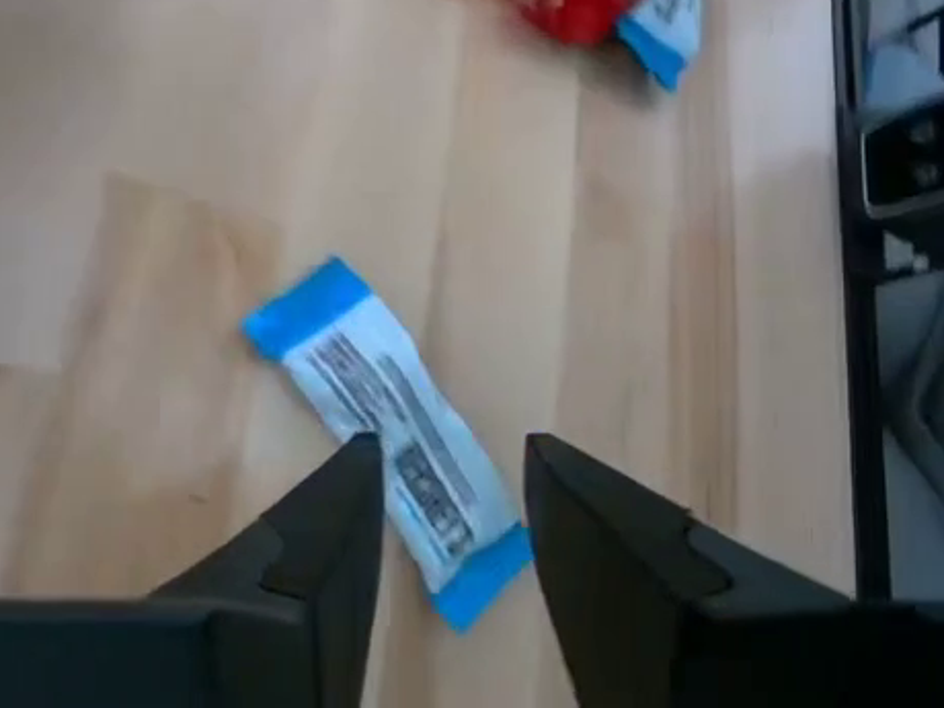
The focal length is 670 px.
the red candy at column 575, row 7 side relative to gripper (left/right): right
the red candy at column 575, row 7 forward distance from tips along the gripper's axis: 141 millimetres
